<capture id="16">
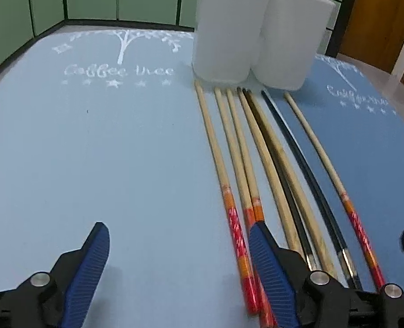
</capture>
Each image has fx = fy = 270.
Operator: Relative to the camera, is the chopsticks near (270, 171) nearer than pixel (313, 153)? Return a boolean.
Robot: True
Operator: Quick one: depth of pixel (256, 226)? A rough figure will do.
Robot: 115 millimeters.
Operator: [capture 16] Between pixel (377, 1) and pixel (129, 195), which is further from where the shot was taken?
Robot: Pixel (377, 1).
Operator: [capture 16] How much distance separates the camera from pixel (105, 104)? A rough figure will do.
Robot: 240 millimeters.
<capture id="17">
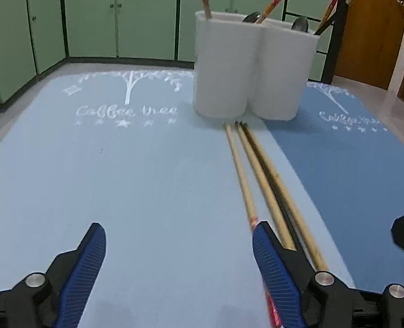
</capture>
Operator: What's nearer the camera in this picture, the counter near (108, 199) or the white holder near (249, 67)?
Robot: The counter.
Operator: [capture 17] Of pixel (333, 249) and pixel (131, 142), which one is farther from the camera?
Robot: Pixel (131, 142).
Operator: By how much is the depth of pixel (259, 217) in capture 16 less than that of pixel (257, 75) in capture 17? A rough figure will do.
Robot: 142 millimeters.
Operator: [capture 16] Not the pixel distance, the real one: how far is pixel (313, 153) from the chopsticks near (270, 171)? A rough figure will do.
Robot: 61 millimeters.
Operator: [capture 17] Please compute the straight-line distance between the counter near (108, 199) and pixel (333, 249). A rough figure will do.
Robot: 189 millimeters.
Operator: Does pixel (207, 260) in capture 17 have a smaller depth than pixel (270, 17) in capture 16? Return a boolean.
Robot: True
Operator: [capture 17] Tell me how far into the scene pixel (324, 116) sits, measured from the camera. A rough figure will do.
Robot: 372 millimeters.
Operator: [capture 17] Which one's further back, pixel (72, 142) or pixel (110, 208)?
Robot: Pixel (72, 142).
